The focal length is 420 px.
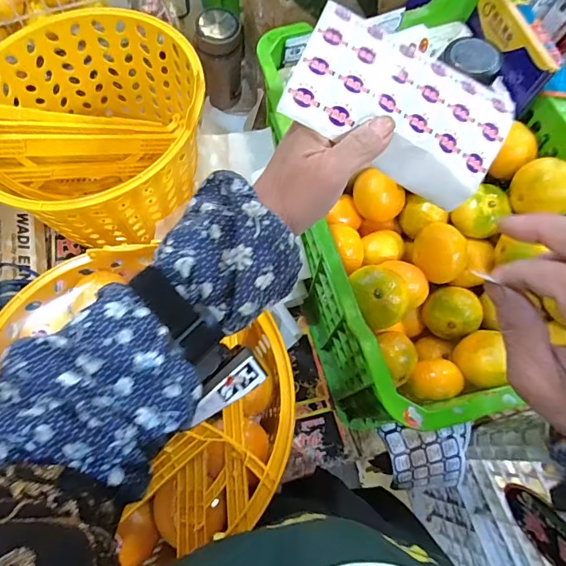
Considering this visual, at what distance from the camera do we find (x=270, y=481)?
372mm

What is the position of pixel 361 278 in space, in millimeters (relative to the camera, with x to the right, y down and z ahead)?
(82, -6, 479)

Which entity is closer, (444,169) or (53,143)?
(444,169)

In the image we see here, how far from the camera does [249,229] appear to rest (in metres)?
0.24

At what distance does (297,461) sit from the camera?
1.902 feet

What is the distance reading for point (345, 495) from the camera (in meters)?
0.44

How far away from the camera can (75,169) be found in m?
0.61

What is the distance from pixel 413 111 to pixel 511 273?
0.13 m

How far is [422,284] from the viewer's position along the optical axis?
51.5 cm

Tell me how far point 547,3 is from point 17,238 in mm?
793

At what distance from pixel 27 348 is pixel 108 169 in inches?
19.70

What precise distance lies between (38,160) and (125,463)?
0.51 meters

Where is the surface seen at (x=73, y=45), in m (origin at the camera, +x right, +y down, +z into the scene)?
(-0.325, -0.368, 0.615)

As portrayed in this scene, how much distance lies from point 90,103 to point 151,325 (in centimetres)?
63.5

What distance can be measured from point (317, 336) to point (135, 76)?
51.8 cm

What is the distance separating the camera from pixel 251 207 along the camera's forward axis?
248 mm

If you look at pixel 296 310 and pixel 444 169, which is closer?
pixel 444 169

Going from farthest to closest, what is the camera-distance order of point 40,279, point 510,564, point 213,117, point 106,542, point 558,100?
point 213,117, point 510,564, point 558,100, point 40,279, point 106,542

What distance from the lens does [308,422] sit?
0.60 meters

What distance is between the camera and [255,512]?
364mm

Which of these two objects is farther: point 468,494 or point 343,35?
point 468,494

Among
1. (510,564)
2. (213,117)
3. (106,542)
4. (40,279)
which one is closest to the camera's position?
(106,542)

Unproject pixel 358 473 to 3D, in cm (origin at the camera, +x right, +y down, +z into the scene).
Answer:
(20.6, 54.3, 125.2)
